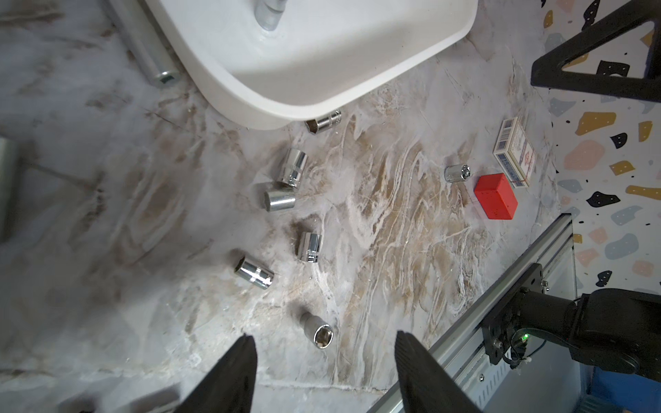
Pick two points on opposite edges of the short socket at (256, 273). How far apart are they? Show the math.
True size: about 2.6 cm
Endpoints: (238, 264), (272, 282)
Size in the image = sqrt((272 - 238)^2 + (282 - 264)^2) = 38 px
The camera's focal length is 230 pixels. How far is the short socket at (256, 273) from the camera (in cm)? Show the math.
Distance from the camera = focal length * true size / size in the image = 230 * 2.6 / 38 = 15.7 cm
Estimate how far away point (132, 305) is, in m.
0.13
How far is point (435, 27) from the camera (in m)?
0.22
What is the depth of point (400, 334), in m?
0.09
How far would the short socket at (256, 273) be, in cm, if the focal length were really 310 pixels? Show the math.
Distance from the camera = focal length * true size / size in the image = 310 * 2.6 / 38 = 21.2 cm
